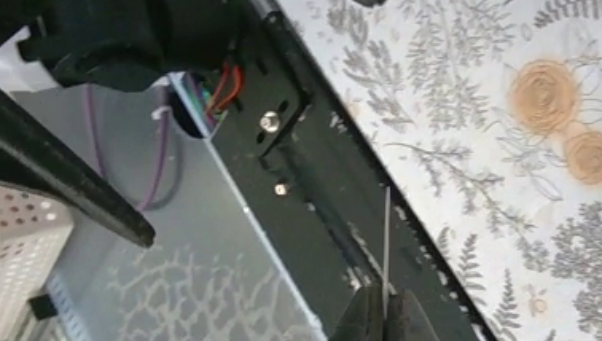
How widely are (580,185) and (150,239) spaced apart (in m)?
0.27

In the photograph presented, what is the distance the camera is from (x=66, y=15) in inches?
16.64

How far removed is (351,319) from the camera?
0.11 metres

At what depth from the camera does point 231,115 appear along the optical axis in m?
0.54

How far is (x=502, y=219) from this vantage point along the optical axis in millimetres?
386

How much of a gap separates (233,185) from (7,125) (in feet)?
1.38

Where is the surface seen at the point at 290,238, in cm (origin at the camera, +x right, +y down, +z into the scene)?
(-0.6, 5.1, 51.6)

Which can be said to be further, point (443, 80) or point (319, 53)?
point (319, 53)

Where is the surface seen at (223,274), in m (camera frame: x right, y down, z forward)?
(-0.063, 0.088, 0.587)

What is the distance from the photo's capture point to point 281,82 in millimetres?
491

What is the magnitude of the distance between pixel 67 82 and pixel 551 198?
297 millimetres

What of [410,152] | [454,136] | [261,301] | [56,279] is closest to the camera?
[454,136]

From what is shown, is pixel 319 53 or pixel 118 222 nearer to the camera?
pixel 118 222

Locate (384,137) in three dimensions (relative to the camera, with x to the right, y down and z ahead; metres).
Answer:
(0.055, -0.021, 0.443)

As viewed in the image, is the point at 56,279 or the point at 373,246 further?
the point at 56,279

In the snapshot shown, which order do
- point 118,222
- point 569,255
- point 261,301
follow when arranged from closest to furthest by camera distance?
point 118,222, point 569,255, point 261,301

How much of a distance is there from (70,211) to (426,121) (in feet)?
1.58

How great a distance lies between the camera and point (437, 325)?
430 millimetres

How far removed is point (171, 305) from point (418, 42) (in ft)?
1.20

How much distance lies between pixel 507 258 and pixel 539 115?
0.280ft

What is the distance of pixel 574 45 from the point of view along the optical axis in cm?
34.1

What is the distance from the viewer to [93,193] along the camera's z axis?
0.471ft

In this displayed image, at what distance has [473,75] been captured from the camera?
387 millimetres
